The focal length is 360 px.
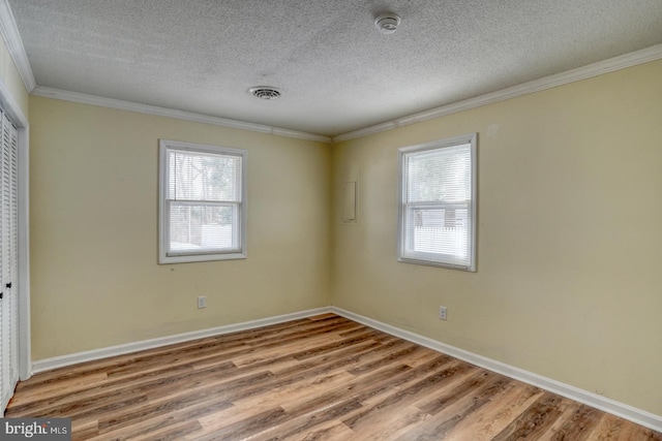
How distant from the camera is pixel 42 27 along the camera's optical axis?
2.11m

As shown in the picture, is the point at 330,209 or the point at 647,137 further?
the point at 330,209

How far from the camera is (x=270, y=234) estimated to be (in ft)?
14.8

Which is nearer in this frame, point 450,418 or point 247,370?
point 450,418

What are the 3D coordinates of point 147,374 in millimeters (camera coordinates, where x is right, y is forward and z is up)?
(-1545, 3053, -1297)

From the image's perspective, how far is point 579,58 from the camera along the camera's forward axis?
2471mm

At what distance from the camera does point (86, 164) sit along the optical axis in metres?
3.31

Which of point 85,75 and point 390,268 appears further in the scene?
point 390,268

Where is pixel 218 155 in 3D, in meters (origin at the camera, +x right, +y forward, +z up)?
(-1.27, 4.11, 0.74)

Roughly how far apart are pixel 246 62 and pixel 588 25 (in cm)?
212

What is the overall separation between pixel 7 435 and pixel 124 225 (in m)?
1.87

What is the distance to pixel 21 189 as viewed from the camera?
2.83 m

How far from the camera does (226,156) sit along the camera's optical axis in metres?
4.16

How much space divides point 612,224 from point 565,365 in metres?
1.11

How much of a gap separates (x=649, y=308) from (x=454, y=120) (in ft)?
6.93

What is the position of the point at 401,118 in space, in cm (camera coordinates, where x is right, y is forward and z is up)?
(78, 397, 112)

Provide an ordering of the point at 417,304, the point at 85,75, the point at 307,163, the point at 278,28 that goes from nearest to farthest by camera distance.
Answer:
the point at 278,28, the point at 85,75, the point at 417,304, the point at 307,163

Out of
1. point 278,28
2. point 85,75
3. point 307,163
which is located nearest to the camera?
point 278,28

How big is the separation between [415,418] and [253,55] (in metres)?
2.69

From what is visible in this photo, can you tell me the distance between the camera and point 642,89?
240 centimetres

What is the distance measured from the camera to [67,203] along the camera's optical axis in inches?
127

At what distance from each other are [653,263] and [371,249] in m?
2.63

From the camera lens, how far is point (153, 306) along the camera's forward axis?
12.1 ft
